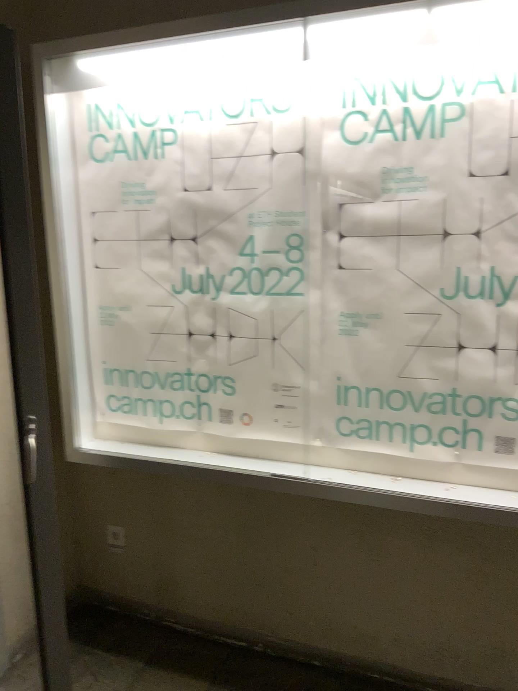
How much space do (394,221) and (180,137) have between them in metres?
0.79

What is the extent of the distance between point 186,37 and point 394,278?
0.97 metres

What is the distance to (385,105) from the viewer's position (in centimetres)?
172

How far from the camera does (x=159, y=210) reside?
2.05 m

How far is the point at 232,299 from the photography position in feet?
6.57

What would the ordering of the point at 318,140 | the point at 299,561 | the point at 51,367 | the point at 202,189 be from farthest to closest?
the point at 299,561, the point at 202,189, the point at 318,140, the point at 51,367

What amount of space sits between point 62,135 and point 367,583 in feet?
6.45

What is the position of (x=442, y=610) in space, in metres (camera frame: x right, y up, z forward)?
(0.62, -0.91, 1.94)

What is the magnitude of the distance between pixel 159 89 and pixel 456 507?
65.8 inches

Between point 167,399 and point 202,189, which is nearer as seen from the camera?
point 202,189

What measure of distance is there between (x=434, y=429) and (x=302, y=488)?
480 millimetres

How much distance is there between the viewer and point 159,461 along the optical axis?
2.12 m

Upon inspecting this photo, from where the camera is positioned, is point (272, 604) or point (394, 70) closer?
point (394, 70)

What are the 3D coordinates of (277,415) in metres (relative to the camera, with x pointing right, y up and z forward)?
(0.07, -0.27, 2.01)

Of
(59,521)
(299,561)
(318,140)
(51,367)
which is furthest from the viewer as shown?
(59,521)

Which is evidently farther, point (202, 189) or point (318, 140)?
point (202, 189)

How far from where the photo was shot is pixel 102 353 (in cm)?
223

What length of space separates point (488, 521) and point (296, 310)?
0.90 m

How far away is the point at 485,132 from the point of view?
1.63 m

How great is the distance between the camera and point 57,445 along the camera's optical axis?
205cm

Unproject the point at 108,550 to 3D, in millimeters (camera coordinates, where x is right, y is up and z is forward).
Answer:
(-636, -901, 2443)

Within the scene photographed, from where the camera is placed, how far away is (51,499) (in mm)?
1692

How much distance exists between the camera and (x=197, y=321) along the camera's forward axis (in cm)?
206
